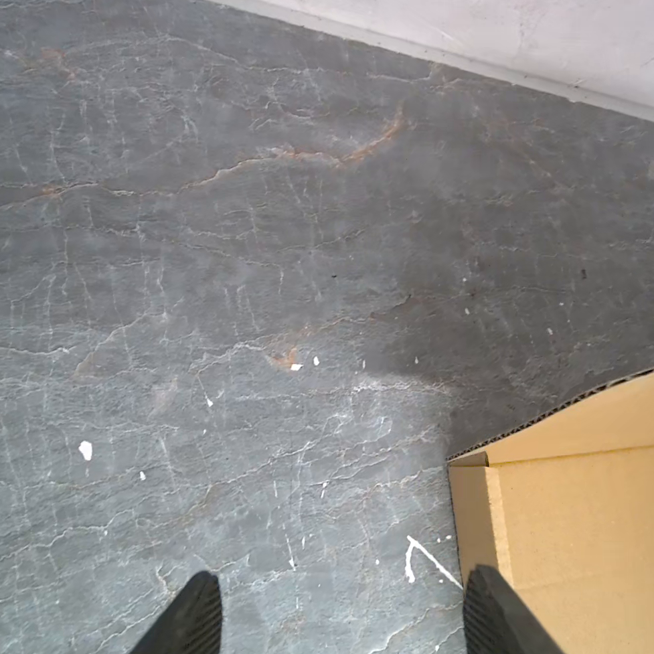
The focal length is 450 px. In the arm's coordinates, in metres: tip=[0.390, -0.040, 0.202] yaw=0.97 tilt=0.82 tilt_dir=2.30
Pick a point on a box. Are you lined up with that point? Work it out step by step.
Box: at (650, 510)
Spot straight below the gripper: (264, 540)
Offset right in the image ~ 0.281 m
Offset up in the image ~ 0.012 m
Image right, in the arm's axes = (cos(yaw), sin(yaw)) = (cos(0.97), sin(0.97)) = (0.565, 0.825)
Image up, in the arm's axes = (-sin(yaw), cos(yaw)) = (-0.825, 0.565)
Move = offset right * image right + offset up * image up = 0.281 * (0.565, 0.825) + 0.012 * (-0.825, 0.565) = (0.149, 0.239) m
New position = tip + move = (0.390, -0.040) + (0.149, 0.239) = (0.539, 0.199) m
Length of the move = sqrt(0.149**2 + 0.239**2) = 0.282 m
Lined up (within 0.02 m)? 0.282 >= 0.02, so no
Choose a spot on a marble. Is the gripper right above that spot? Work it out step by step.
Marble: at (218, 242)
Spot straight below the gripper: (264, 540)
Offset right in the image ~ -0.039 m
Offset up in the image ~ 0.178 m
Image right, in the arm's axes = (cos(yaw), sin(yaw)) = (cos(0.97), sin(0.97)) = (0.565, 0.825)
Image up, in the arm's axes = (-sin(yaw), cos(yaw)) = (-0.825, 0.565)
Move = offset right * image right + offset up * image up = -0.039 * (0.565, 0.825) + 0.178 * (-0.825, 0.565) = (-0.169, 0.068) m
New position = tip + move = (0.390, -0.040) + (-0.169, 0.068) = (0.221, 0.028) m
Length of the move = sqrt((-0.169)**2 + 0.068**2) = 0.182 m
Lined up (within 0.02 m)? 0.182 >= 0.02, so no
